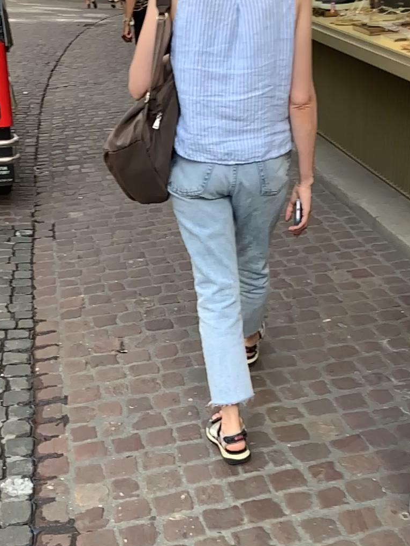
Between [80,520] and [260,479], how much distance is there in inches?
20.7

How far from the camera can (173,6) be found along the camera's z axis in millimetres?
2172

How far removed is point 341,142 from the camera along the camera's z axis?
469 cm

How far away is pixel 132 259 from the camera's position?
4098mm

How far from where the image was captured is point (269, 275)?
12.6 feet

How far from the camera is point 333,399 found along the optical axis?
280 centimetres

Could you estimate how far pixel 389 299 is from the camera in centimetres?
351

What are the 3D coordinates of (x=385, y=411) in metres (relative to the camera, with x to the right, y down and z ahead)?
(0.58, 0.44, 2.72)

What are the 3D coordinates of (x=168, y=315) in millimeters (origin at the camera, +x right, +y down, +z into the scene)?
(-148, 174, 3501)

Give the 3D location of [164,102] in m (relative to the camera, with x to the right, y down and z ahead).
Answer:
(-0.11, -0.44, 2.28)

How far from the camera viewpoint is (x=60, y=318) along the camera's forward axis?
3484mm

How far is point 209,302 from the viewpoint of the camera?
2.43 m

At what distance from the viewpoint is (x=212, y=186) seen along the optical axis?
234cm

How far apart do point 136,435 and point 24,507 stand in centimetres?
46
